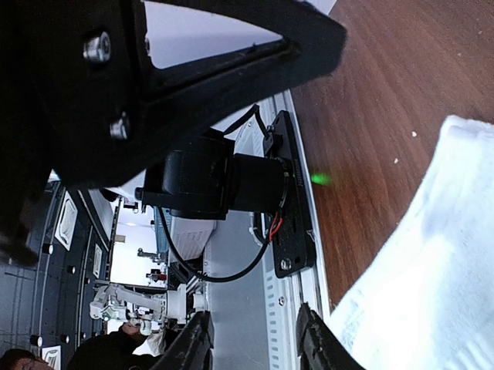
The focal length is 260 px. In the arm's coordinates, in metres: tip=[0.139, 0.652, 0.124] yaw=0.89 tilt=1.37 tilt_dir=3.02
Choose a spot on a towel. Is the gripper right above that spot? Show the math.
Towel: pixel (417, 312)
Where the gripper would land: (404, 308)
Offset right in the picture ≈ 0.009 m
Offset up in the picture ≈ -0.004 m
Picture right, in the arm's axes = (cos(yaw), sin(yaw)) = (cos(0.89), sin(0.89)) = (0.629, 0.777)
Picture up, in the arm's axes = (-sin(yaw), cos(yaw)) = (-0.777, 0.629)
Move = offset right × picture right + offset up × picture up = 0.009 × (0.629, 0.777) + (-0.004) × (-0.777, 0.629) = (0.009, 0.004) m
New position = tip + move = (0.139, 0.652) + (0.009, 0.004) = (0.148, 0.656) m
Length of the move = √(0.009² + 0.004²) = 0.010 m
Lined up (within 0.02 m)? 0.010 < 0.02, so yes
